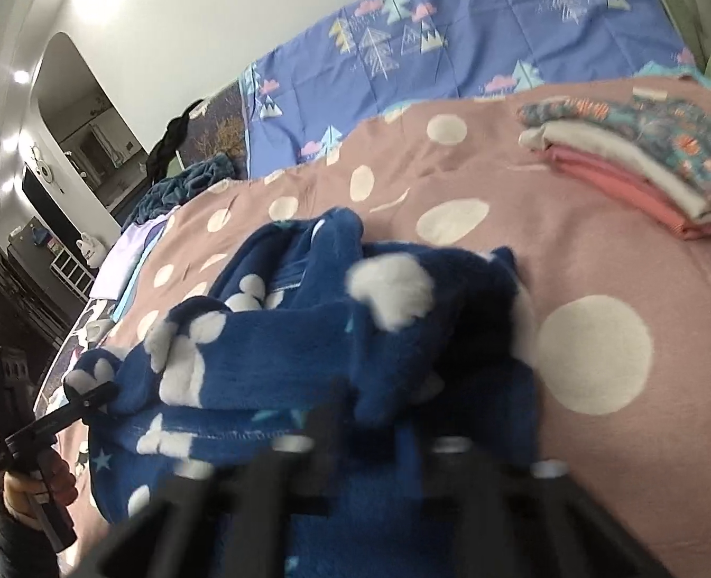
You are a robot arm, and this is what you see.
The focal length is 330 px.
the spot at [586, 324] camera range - 14.1 cm
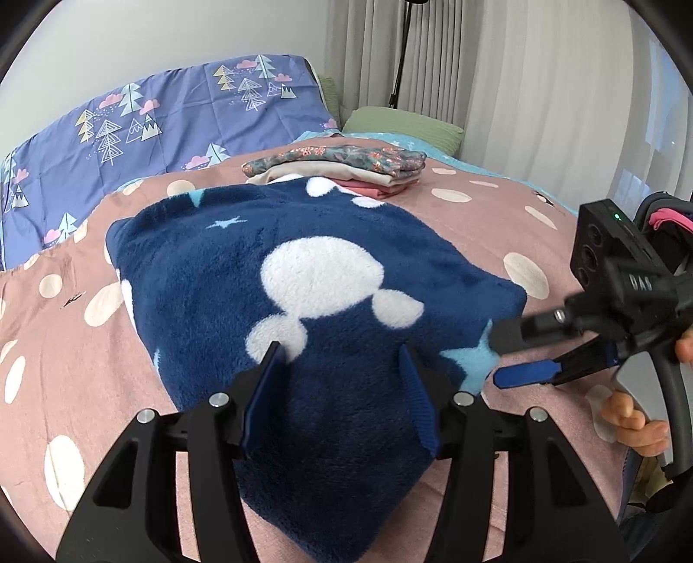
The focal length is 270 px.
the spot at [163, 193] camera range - 45.8 cm
